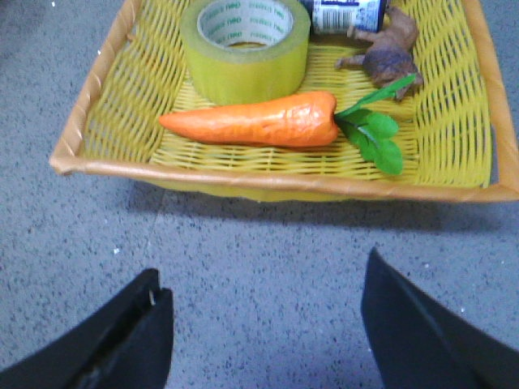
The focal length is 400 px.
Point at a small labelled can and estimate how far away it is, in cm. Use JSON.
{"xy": [332, 16], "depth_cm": 37.3}
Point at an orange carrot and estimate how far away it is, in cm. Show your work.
Position in the image: (296, 121)
Opposite edges: (166, 127), (333, 117)
Span in pixels = sqrt((333 - 166)**2 + (127 - 117)**2) = 167 px
Real span ~ 13.2 cm
Depth = focal length * real span / span in pixels = 400 * 13.2 / 167 = 31.6 cm
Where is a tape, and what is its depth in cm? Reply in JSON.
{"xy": [242, 36], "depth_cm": 39.8}
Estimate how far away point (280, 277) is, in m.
0.277
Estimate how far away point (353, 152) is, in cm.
32.1
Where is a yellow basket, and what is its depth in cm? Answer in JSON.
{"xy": [138, 81], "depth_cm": 32.7}
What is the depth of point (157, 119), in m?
0.333
